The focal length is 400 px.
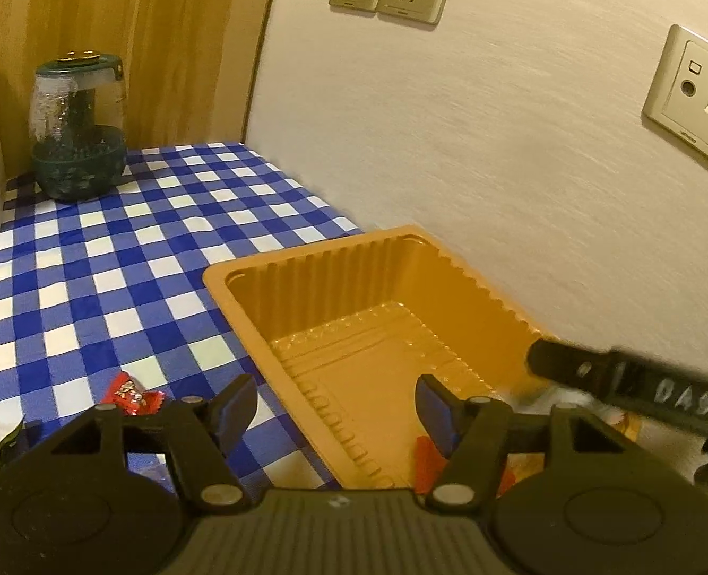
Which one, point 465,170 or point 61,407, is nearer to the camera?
point 61,407

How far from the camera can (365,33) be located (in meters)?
0.39

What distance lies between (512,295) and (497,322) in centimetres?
5.4

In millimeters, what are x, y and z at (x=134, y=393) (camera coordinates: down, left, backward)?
(66, 134, -210)

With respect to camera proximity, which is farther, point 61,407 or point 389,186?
point 389,186

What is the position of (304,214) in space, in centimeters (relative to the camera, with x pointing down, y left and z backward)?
(-8.7, 5.9, -46.4)

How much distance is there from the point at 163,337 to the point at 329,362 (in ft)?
0.42

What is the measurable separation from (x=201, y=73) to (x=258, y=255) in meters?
0.39

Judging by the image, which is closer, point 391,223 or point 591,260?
point 591,260

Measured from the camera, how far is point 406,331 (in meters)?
0.34

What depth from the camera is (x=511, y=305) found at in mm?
305

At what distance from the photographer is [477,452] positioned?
0.07 m

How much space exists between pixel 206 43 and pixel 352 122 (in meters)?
0.26

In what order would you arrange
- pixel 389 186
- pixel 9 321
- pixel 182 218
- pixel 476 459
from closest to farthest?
1. pixel 476 459
2. pixel 9 321
3. pixel 182 218
4. pixel 389 186

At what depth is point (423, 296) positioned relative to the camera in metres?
0.36

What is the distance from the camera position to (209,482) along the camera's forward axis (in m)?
0.06

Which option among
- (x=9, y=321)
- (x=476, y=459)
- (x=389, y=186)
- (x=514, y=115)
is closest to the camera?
(x=476, y=459)

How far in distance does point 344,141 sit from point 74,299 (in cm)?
34.4

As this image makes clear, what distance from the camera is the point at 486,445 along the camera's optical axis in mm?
76

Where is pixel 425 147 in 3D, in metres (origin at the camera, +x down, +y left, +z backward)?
(-0.141, -0.073, -0.379)

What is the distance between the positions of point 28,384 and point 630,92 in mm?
488

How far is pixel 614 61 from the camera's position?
221 millimetres

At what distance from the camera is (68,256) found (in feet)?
0.99
